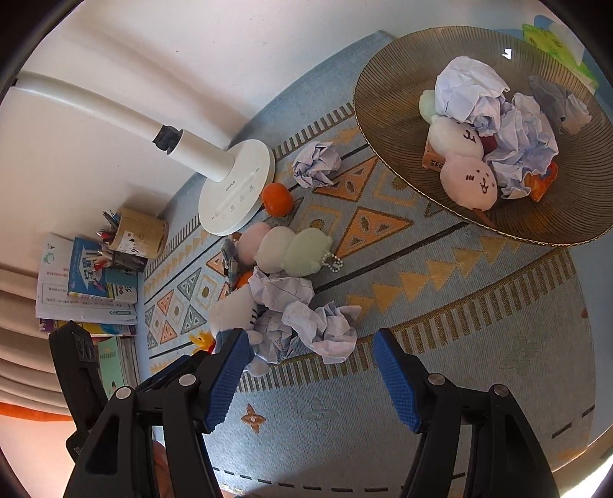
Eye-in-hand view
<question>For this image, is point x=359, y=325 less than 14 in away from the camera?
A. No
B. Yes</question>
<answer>B.</answer>
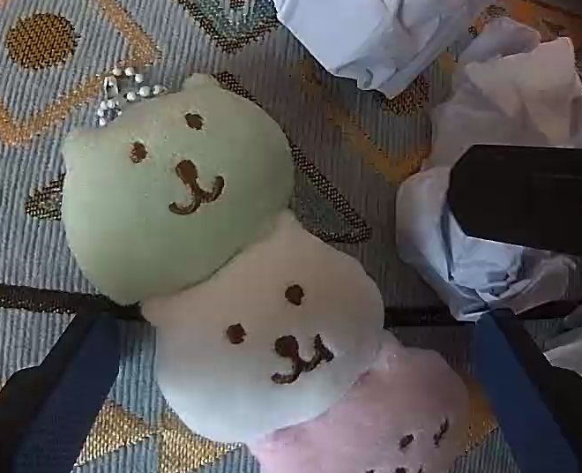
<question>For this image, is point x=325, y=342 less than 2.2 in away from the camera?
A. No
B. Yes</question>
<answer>A.</answer>
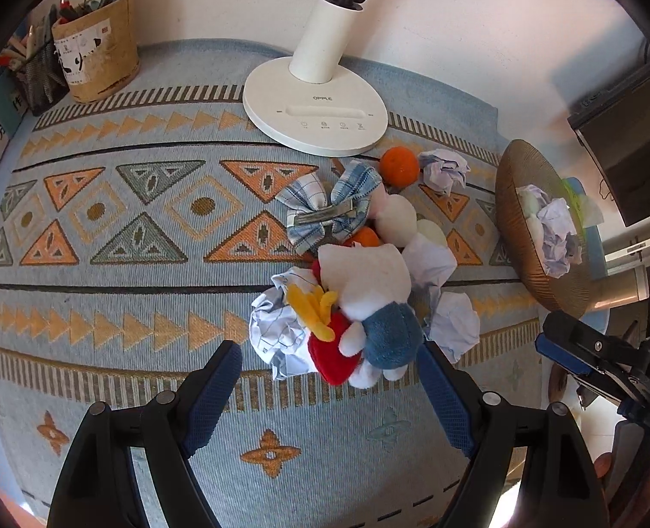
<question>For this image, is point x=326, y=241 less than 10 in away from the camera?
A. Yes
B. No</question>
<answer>A.</answer>
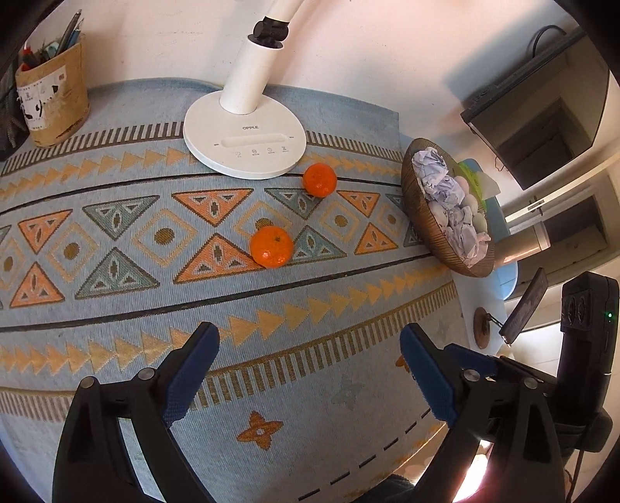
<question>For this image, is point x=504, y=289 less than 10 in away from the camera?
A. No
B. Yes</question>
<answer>A.</answer>
